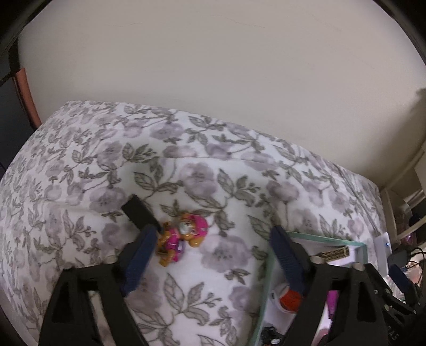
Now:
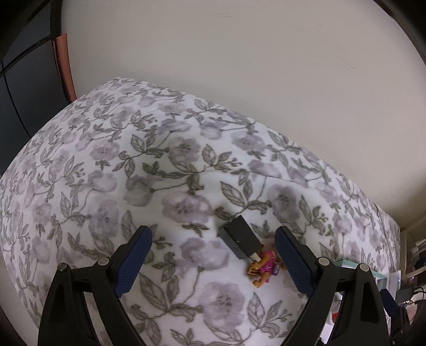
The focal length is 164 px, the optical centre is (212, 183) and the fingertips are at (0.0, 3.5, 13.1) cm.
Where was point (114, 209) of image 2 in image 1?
[58, 211]
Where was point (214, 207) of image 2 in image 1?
[128, 195]
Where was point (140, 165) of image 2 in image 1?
[77, 173]
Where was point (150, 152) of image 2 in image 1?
[84, 161]
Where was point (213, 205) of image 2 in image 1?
[127, 193]
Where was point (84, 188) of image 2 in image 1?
[41, 200]
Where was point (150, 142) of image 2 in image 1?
[85, 152]
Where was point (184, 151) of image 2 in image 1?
[108, 153]
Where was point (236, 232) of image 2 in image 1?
[128, 211]
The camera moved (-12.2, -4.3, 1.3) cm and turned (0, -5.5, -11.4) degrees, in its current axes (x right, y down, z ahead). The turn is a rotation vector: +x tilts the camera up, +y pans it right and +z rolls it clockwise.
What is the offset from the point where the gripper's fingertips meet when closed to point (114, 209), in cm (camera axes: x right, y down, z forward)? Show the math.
Match in image 1: (58, 211)
Lens distortion: too large to triangulate
Depth by eye ≈ 21.2 cm
Right of the camera ≈ -14.8 cm
Down from the camera ≈ 3.9 cm
Offset = (right, down, depth) - fingertips = (-14.8, 3.9, 21.2) - (0.0, 3.5, 13.1) = (-14.8, 0.4, 8.1) cm
Between the fingers? no
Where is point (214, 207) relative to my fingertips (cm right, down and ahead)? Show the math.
Match in image 1: (128, 195)
Lens distortion: too large to triangulate
Depth by eye ≈ 24.7 cm
Right of the camera = (x - centre x) * depth / focal length = (214 - 212) * 24.7 / 164 = 0.3 cm
Down from the camera = (y - centre y) * depth / focal length = (207 - 183) * 24.7 / 164 = 3.6 cm
Offset = (right, down, depth) - fingertips = (0.3, 3.6, 24.7) - (0.0, 3.5, 13.1) = (0.3, 0.1, 11.6) cm
Between the fingers? no
